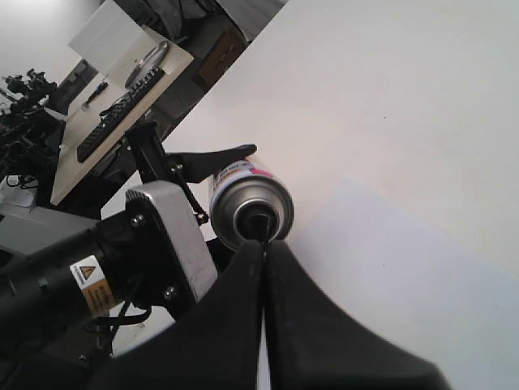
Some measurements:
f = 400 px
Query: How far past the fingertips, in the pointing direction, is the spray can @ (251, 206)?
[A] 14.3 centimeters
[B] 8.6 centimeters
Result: A
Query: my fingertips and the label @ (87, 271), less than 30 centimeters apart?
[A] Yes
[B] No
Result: A
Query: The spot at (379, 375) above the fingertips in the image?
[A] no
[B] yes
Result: A
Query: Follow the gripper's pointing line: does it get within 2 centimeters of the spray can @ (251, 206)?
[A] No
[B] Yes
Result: A
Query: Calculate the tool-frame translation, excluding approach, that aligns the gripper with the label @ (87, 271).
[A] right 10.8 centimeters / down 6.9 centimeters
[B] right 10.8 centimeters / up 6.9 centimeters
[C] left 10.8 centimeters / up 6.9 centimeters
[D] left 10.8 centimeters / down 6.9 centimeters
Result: D
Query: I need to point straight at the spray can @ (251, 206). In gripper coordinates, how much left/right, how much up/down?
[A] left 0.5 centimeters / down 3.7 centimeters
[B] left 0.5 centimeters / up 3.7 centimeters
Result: A
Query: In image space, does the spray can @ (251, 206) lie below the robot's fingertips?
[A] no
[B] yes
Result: A
